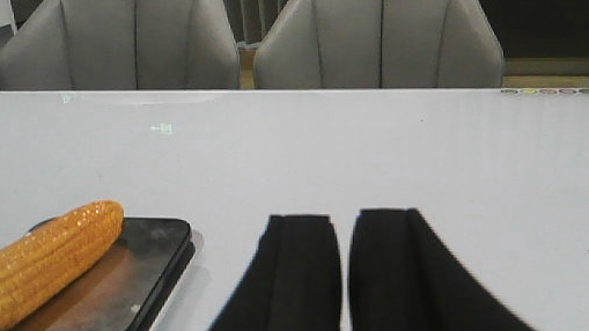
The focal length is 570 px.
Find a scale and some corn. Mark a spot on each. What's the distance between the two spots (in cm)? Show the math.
Scale: at (91, 326), depth ≈ 36.2 cm
Corn: at (14, 280), depth ≈ 35.5 cm
Difference in the image plane ≈ 5.5 cm
Depth difference = 36.2 − 35.5 = 0.7 cm
Straight-line distance = √(difference in the image plane² + depth difference²) = √(5.5² + 0.7²) = 5.5 cm
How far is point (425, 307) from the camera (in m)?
0.087
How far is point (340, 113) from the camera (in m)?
0.797
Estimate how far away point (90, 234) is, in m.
0.406
